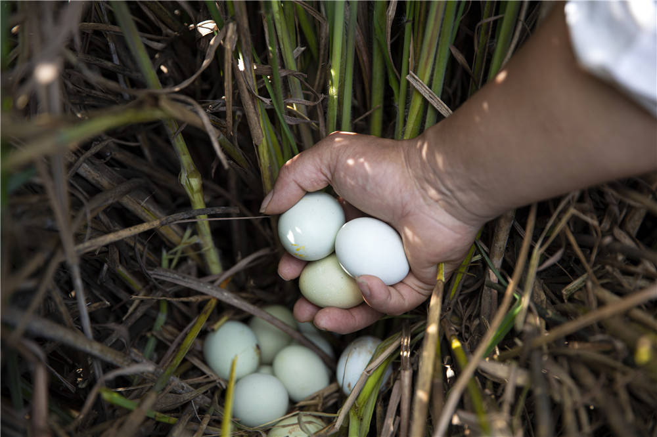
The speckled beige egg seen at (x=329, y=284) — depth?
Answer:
45.1 centimetres
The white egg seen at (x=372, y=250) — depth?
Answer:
42.4 centimetres
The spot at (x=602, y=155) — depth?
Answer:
35.6 centimetres
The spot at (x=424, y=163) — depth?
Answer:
42.5 centimetres
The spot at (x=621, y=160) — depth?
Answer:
35.5 centimetres
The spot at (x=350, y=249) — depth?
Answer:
42.4 centimetres
